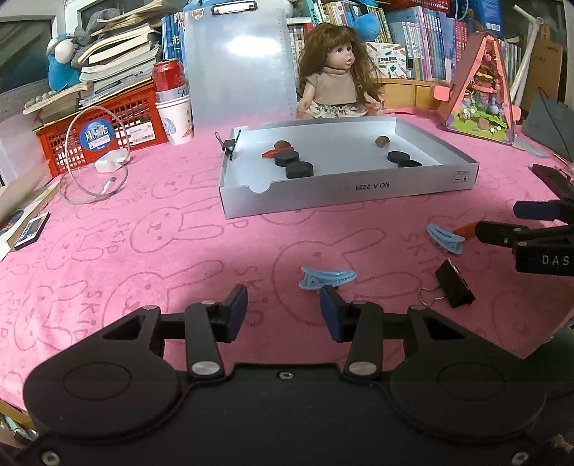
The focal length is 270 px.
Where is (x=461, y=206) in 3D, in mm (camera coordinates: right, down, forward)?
(197, -22, 254)

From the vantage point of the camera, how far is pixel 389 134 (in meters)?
0.447

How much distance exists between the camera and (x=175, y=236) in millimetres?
246

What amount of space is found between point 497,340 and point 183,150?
1.774ft

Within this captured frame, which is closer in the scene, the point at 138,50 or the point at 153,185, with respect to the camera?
the point at 153,185

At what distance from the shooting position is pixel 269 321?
16.6 cm

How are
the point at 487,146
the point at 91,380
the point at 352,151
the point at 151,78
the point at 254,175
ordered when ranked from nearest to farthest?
the point at 91,380 < the point at 254,175 < the point at 352,151 < the point at 487,146 < the point at 151,78

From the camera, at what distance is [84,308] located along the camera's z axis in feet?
0.563

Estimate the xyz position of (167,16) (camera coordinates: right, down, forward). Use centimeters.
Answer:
(-27.1, -48.0, 42.7)

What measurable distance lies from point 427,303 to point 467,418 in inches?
5.55

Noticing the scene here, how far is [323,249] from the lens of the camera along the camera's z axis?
0.217 meters

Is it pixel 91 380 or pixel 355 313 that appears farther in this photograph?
pixel 355 313

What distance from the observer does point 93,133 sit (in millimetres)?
505

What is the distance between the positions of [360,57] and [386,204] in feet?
1.369

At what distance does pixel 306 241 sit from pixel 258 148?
23.5 centimetres

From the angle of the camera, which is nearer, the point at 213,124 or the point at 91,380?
the point at 91,380

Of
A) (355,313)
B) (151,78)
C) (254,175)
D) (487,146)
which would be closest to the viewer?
(355,313)

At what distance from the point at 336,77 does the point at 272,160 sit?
28.8cm

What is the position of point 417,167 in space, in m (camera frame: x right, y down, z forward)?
(0.138, -0.061, 0.252)

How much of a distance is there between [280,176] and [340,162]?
0.291 feet

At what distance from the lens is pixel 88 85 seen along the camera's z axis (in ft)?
1.352

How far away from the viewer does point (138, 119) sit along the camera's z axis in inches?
20.35

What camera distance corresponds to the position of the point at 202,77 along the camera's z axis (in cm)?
48.9
